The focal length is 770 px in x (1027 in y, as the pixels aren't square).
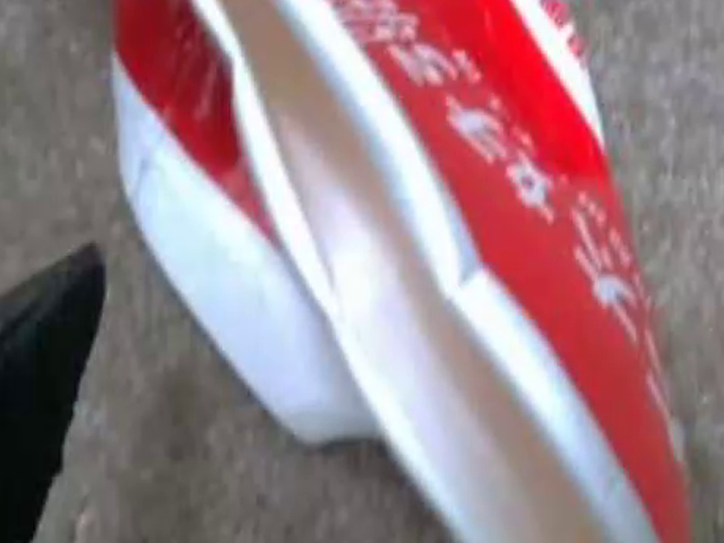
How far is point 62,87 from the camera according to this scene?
0.167 meters

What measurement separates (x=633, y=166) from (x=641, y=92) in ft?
0.050

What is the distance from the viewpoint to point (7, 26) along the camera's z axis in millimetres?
168

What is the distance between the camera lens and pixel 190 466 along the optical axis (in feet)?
0.505

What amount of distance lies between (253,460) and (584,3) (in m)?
0.115

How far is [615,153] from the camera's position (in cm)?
18.3

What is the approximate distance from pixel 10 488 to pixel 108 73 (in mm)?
96

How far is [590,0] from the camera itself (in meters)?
0.191

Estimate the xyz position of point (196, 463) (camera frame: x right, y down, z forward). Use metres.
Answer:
(-0.033, 0.028, 0.154)

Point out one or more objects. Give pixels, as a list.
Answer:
- carton (437, 217)

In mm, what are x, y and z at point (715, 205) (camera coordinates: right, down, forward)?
(86, -12, 184)

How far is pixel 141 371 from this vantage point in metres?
0.156

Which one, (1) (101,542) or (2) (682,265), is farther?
(2) (682,265)

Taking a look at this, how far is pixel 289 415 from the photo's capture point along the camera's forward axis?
0.483 ft

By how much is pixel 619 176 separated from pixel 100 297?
0.401ft

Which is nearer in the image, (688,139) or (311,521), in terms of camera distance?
(311,521)

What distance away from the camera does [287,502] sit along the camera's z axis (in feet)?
0.511

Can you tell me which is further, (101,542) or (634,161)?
(634,161)
